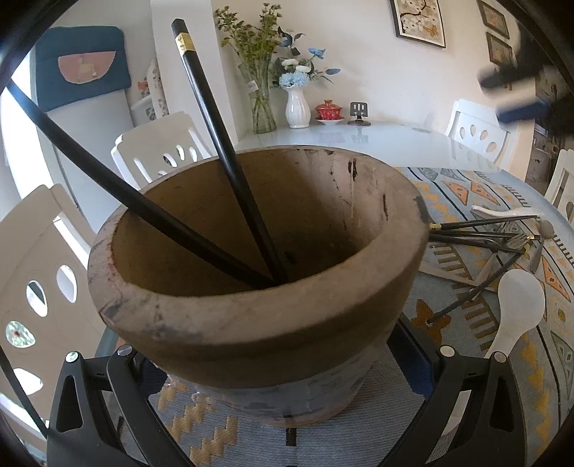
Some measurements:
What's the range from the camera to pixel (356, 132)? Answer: From the viewpoint of this photo, pixel (356, 132) is 24.9 in away.
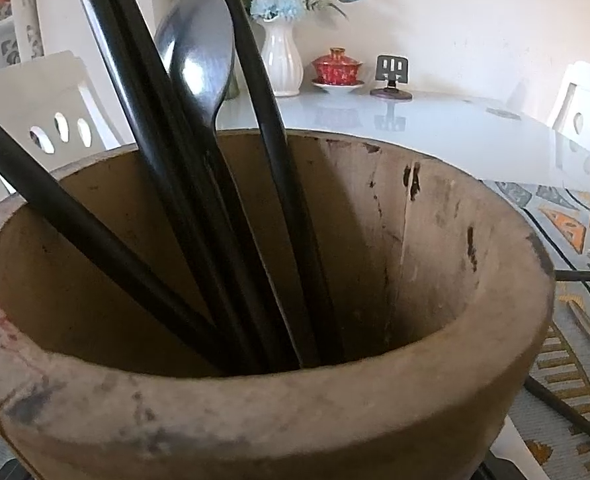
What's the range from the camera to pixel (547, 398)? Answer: From the viewpoint of this photo, pixel (547, 398) is 6.3 in away.
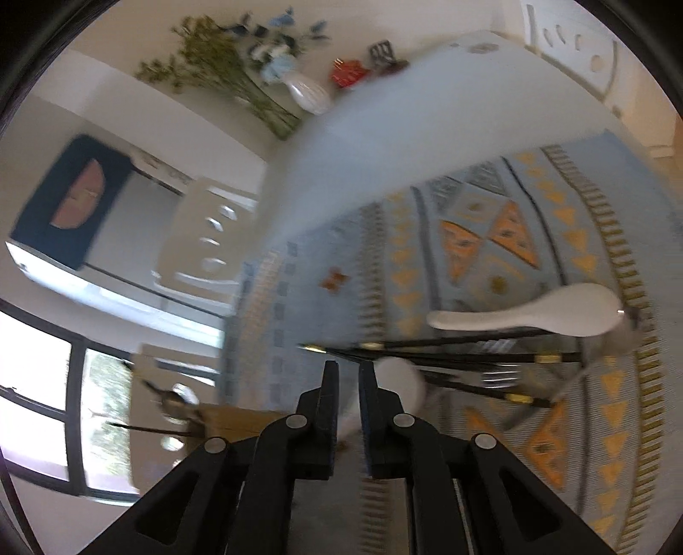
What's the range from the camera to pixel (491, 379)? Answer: From the viewpoint of this photo, pixel (491, 379) is 7.8 in away.
